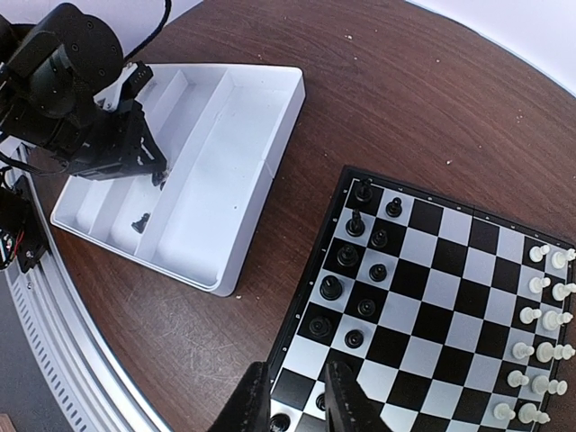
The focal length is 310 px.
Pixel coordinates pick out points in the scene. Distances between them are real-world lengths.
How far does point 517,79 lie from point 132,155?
52.3 cm

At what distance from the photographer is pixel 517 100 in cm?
33.1

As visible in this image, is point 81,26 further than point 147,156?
No

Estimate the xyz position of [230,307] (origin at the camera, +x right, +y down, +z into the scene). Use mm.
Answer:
(-60, 91, 284)

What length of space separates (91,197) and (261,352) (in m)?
0.31

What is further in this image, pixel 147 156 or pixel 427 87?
pixel 427 87

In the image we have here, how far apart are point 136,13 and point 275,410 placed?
2.288 ft

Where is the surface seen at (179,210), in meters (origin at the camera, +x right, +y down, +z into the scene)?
(-0.127, -0.004, 0.330)

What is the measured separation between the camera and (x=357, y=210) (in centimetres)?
25.9

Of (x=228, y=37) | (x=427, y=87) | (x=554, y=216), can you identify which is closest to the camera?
(x=554, y=216)

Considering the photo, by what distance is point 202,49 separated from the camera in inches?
17.75

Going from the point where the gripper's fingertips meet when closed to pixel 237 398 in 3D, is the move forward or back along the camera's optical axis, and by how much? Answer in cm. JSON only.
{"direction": "back", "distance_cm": 2.3}

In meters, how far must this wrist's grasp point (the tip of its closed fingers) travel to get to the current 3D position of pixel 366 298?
0.17

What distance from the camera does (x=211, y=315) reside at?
0.929 ft

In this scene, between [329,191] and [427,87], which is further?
[427,87]

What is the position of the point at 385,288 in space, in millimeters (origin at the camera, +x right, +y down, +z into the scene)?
(82, 65, 254)

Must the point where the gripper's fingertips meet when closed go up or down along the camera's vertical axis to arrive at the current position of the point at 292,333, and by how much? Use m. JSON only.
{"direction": "down", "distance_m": 0.049}

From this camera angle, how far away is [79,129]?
21.1cm

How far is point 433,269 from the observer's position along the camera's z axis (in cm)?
25.4

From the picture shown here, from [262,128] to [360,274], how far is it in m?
0.20

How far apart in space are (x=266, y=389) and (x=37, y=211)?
0.50 metres

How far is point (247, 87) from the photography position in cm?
38.8

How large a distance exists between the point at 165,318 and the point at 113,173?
15.6cm

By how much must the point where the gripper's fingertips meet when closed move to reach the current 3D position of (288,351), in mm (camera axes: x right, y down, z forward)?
(-5, 64, 154)

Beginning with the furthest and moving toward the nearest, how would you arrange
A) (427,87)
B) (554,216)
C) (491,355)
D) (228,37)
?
(228,37)
(427,87)
(554,216)
(491,355)

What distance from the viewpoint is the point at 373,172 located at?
300mm

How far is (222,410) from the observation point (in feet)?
0.21
